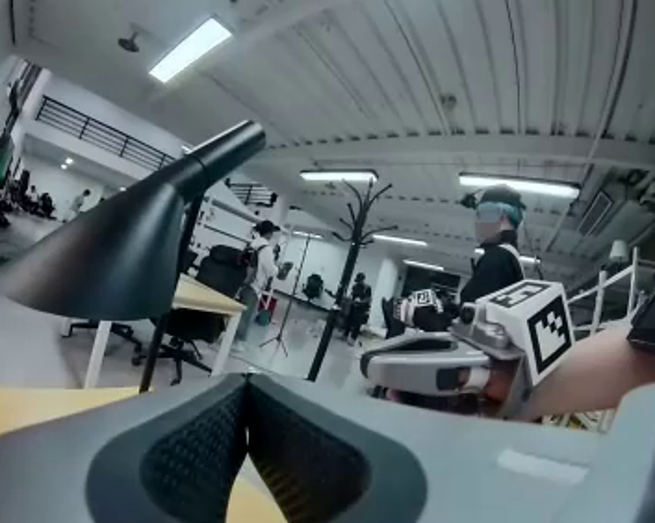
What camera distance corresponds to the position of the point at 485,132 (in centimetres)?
262.3

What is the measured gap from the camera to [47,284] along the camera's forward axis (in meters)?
0.117

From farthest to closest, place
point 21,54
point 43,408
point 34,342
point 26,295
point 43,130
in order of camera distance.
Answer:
point 43,130
point 21,54
point 34,342
point 43,408
point 26,295

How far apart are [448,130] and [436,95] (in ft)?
1.843

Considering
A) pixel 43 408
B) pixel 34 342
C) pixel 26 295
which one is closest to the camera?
pixel 26 295

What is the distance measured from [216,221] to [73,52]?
3.123 meters

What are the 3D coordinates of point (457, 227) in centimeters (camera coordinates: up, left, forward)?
(60.4, -245.1, 532.2)

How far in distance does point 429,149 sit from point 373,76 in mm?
1024

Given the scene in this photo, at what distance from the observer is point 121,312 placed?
0.488 feet

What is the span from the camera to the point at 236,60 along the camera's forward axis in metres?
2.215

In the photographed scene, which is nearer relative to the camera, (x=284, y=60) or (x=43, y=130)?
(x=284, y=60)

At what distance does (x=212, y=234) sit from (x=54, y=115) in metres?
3.810

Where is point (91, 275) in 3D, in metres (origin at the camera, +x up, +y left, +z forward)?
(-0.012, 0.150, 0.139)

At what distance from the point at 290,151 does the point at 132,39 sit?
264.0 centimetres

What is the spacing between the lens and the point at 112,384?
1.403m

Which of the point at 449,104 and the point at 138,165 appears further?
the point at 138,165

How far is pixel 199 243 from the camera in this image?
383.6 cm

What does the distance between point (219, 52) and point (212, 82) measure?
2.682 ft

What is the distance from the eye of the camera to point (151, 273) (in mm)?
180

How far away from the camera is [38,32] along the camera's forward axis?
1.431 meters

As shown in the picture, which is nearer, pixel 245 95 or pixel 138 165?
pixel 245 95

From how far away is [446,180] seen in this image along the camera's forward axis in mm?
3880

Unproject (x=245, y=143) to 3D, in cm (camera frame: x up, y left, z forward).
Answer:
(13.8, 8.9, 29.7)
